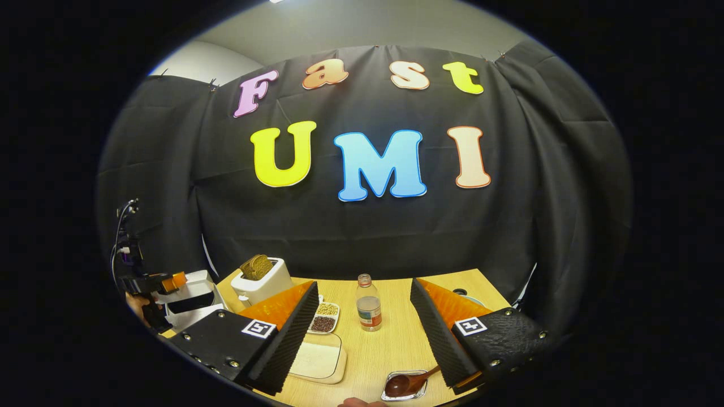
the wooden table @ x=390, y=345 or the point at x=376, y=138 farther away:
The point at x=376, y=138
